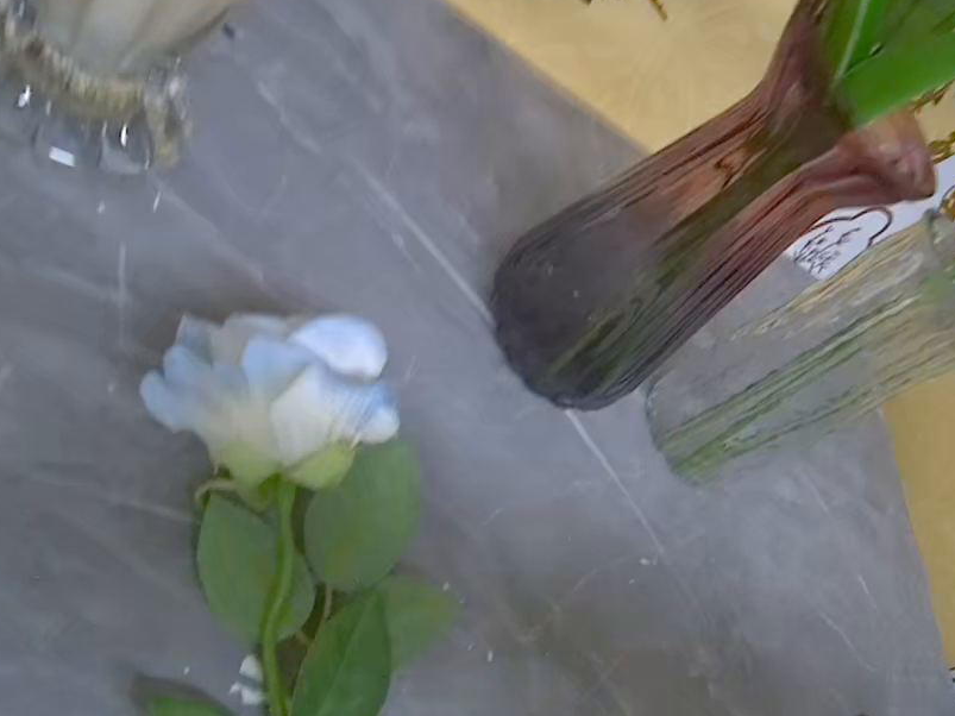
required jaw opening for the flower @ 271,383	54 mm
approx. length of the flower @ 271,383	87 mm
